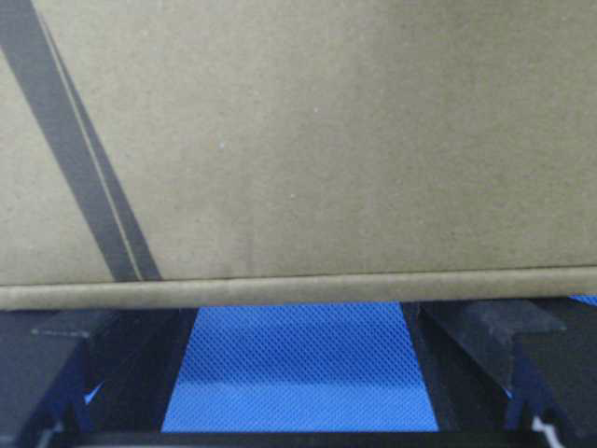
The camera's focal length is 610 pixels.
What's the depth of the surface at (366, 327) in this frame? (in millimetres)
Approximately 189 mm
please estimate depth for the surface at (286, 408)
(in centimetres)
Approximately 20 cm
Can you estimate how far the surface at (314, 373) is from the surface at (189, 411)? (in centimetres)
Approximately 4 cm
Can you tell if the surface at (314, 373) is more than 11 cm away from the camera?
Yes
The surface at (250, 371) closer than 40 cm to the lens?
Yes
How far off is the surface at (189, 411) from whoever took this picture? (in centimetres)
Approximately 19 cm
